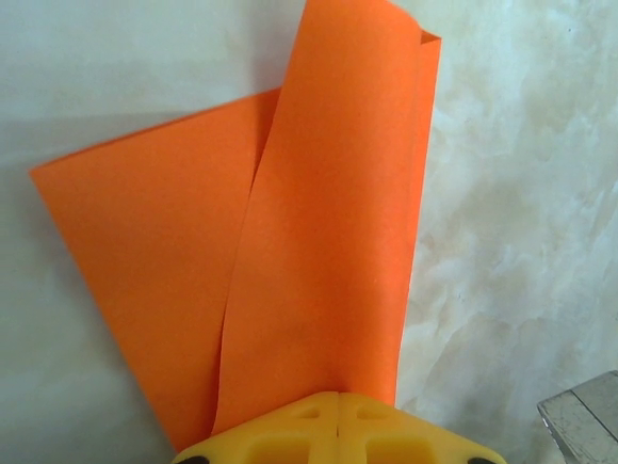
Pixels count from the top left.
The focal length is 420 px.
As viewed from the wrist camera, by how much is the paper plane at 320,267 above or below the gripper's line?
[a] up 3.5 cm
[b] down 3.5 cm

[a] up 3.5 cm

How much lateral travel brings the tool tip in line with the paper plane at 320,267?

Left 0.3 cm.

